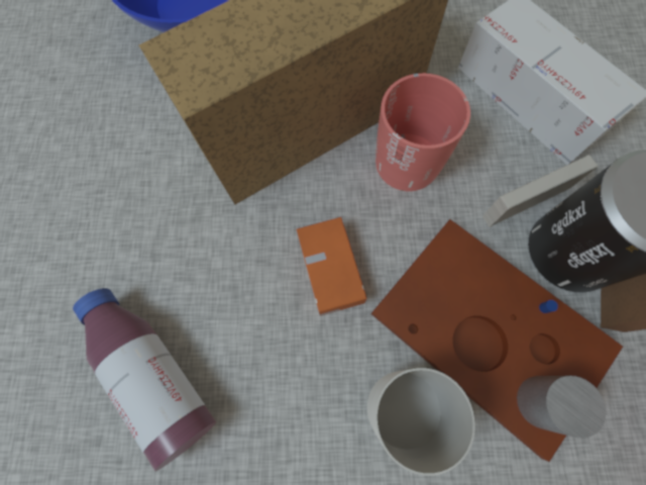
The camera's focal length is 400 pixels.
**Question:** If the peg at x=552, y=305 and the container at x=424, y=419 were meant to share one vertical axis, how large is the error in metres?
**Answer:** around 0.138 metres

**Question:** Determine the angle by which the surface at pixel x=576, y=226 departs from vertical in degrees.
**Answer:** around 0 deg

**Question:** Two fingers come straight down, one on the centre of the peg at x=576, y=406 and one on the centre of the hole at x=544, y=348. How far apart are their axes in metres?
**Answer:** around 0.039 metres

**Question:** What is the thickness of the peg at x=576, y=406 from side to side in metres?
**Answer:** around 0.037 metres

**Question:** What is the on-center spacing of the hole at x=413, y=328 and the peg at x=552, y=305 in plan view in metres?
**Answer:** around 0.107 metres

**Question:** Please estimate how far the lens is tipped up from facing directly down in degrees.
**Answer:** around 18 deg

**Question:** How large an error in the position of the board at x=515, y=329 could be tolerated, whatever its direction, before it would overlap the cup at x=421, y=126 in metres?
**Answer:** around 0.038 metres

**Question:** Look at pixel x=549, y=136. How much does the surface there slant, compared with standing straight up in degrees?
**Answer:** around 0 deg

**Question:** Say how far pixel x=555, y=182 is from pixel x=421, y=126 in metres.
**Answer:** around 0.123 metres

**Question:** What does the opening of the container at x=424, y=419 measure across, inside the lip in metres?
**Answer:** around 0.056 metres

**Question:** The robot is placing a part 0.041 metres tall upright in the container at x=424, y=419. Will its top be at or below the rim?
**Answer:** yes

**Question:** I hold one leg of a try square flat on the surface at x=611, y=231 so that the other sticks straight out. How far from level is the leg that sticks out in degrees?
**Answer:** around 1 deg

